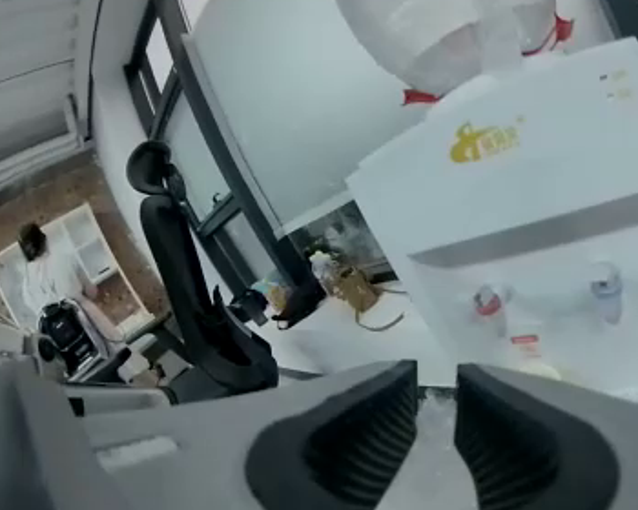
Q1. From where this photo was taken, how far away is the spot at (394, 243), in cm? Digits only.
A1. 27.6

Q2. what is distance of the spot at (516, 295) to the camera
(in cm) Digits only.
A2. 24.0

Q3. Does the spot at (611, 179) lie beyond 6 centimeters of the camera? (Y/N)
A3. Y

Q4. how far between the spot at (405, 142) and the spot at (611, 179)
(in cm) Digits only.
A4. 16.3

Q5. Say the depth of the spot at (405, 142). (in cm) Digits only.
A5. 20.8

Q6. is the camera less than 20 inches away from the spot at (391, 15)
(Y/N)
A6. Y

